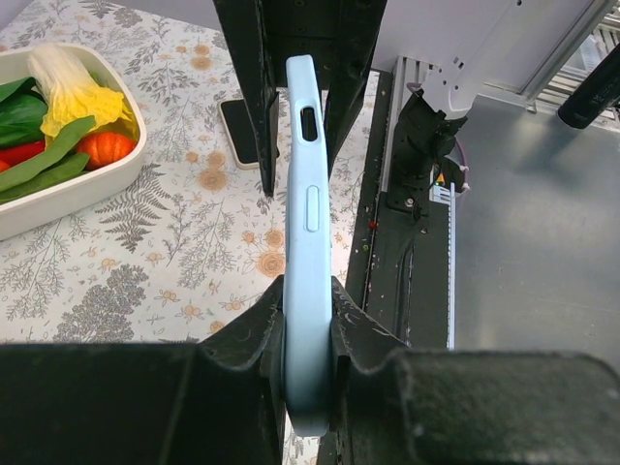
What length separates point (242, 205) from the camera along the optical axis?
0.58 meters

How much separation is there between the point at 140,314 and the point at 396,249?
0.37 meters

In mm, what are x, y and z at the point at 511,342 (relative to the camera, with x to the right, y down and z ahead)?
(281, 150, 527)

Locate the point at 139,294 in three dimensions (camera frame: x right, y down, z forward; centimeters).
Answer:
(-22.3, 7.6, 49.0)

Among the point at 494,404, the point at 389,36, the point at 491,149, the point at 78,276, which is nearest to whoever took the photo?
the point at 494,404

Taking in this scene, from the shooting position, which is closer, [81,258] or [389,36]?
[81,258]

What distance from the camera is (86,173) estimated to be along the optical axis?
18.60 inches

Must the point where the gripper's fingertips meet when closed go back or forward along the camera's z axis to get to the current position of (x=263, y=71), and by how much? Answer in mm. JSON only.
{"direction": "forward", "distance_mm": 49}

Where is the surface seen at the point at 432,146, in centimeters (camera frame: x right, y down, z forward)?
(18.3, -13.5, 57.0)

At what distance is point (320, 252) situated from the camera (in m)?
0.11

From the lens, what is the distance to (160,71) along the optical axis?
0.69 metres

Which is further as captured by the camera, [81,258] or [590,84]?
[590,84]

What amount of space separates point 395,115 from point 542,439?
0.76 meters

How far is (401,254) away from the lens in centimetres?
57.7

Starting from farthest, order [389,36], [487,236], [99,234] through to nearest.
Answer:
[389,36]
[487,236]
[99,234]

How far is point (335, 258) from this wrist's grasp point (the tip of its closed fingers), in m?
0.41

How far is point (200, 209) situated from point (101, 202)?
0.462 ft

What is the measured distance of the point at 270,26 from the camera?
8.01 inches

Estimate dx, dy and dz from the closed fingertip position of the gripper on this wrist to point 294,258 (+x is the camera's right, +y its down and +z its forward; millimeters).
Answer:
(-3, -13, -40)

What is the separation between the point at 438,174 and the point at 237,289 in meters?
0.39

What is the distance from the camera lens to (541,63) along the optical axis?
2.503 feet

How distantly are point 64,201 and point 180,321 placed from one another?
0.22 meters

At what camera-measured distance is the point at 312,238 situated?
0.367ft

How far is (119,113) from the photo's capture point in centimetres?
51.0

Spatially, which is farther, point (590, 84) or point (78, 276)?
point (590, 84)

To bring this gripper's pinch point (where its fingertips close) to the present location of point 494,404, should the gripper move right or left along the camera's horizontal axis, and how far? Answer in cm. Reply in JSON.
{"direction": "right", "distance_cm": 1.7}

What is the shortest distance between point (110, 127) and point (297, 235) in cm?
51.1
